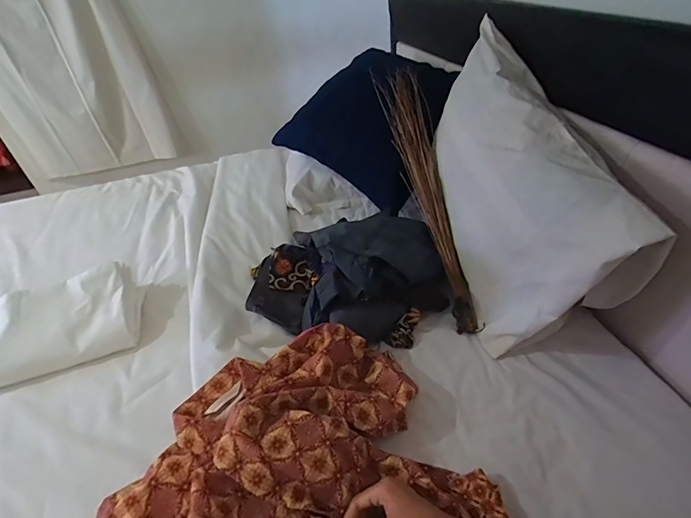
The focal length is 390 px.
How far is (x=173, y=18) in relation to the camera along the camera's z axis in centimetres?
191.8

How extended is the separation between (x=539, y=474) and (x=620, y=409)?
176mm

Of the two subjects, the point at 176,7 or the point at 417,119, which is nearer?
the point at 417,119

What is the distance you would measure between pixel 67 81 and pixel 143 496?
6.911 ft

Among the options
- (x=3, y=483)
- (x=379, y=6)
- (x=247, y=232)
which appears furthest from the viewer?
(x=379, y=6)

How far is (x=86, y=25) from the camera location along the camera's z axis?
71.91 inches

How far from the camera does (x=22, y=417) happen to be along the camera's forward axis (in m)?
0.678

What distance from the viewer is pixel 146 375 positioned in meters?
0.724

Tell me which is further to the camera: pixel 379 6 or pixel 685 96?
pixel 379 6

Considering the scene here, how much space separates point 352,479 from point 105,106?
7.274ft

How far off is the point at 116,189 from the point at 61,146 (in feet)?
3.435

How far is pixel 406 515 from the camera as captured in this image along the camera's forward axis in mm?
437

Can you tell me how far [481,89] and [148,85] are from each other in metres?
1.911

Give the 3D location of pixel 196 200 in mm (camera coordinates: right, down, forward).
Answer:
(-434, -172, 1151)

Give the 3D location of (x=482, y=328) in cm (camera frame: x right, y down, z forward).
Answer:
(26.0, 13.2, 71.8)

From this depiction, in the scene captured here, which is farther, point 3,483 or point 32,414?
point 32,414

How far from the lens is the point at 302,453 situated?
0.506m

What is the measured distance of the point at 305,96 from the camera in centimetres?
216.3

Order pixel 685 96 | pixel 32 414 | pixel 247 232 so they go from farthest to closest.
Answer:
pixel 247 232, pixel 32 414, pixel 685 96

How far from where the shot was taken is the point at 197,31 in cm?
197.8

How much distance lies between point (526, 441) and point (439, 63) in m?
1.017

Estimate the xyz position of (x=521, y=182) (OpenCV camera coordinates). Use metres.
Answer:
(0.287, -0.124, 0.615)

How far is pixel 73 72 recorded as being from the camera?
6.246 ft
